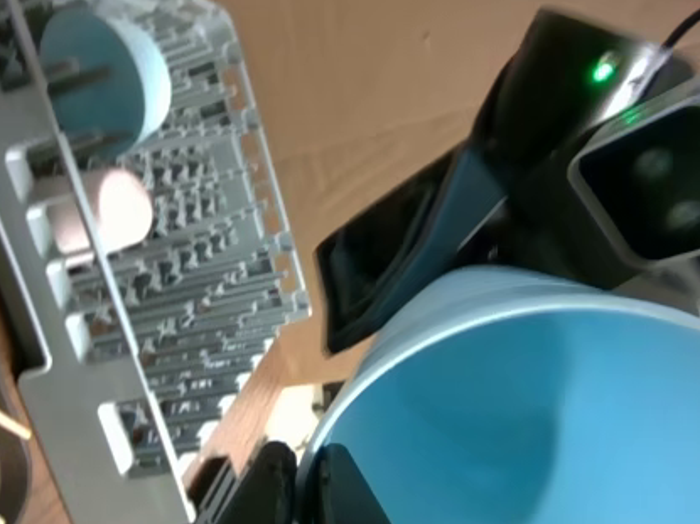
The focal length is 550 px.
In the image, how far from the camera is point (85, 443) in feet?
1.266

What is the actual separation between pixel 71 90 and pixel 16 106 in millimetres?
101

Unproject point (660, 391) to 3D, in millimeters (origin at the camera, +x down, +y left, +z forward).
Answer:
(27, -63, 117)

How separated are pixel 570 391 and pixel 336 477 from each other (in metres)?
0.079

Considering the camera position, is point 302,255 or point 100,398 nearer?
point 100,398

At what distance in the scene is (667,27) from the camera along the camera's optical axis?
31.71 inches

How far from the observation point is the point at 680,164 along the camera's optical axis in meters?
0.158

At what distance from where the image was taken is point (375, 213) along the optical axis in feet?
0.611

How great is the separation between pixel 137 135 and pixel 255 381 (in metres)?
0.502

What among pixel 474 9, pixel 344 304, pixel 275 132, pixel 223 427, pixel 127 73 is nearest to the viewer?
pixel 344 304

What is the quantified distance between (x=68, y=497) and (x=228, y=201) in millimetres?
508

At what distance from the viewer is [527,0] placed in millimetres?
817

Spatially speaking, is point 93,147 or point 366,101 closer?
point 93,147

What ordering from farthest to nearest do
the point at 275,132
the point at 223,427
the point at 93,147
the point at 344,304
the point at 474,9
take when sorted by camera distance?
1. the point at 275,132
2. the point at 474,9
3. the point at 223,427
4. the point at 93,147
5. the point at 344,304

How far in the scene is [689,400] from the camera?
113mm

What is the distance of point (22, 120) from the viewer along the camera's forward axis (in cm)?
33.7

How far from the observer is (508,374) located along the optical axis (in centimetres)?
13.9

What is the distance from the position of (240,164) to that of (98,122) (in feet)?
1.251

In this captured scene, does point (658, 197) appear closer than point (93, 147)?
Yes

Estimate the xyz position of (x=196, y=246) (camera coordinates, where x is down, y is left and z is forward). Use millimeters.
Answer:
(-20, 200, 698)

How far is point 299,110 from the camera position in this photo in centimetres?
89.3

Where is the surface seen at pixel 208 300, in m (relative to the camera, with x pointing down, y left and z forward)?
(0.049, 0.179, 0.676)

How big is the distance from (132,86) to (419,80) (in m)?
0.543
